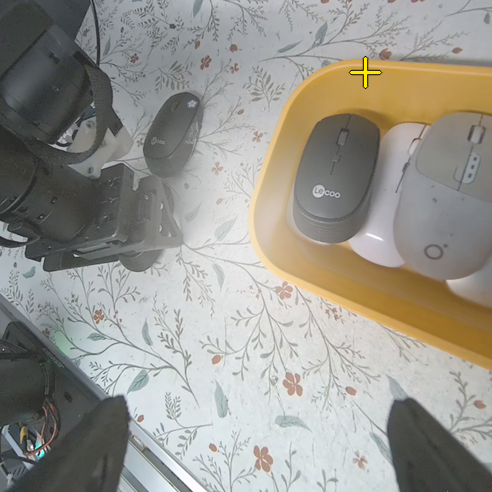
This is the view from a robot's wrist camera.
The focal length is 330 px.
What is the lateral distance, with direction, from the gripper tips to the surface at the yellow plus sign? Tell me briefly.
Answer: 7.8 cm right.
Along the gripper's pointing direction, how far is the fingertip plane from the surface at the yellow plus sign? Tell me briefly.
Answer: 21.2 cm more.
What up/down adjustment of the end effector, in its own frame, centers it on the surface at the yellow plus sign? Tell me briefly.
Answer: Estimate: 7.5 cm up.
